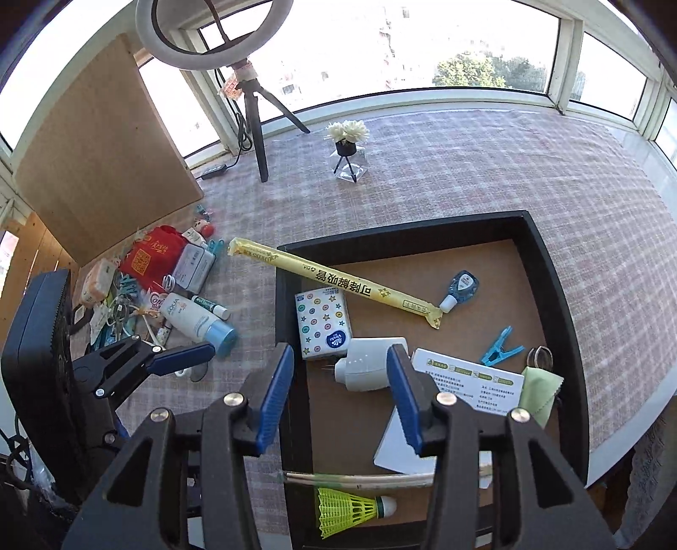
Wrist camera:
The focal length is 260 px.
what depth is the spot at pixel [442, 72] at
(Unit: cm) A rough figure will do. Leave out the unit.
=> 42
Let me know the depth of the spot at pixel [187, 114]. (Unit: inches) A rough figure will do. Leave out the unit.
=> 17
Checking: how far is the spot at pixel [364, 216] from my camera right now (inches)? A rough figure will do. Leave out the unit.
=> 14
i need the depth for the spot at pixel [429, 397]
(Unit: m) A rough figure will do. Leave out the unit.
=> 0.08
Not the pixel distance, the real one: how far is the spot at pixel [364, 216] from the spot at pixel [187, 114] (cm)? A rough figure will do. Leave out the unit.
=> 48
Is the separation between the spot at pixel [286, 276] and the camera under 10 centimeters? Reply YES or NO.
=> NO.
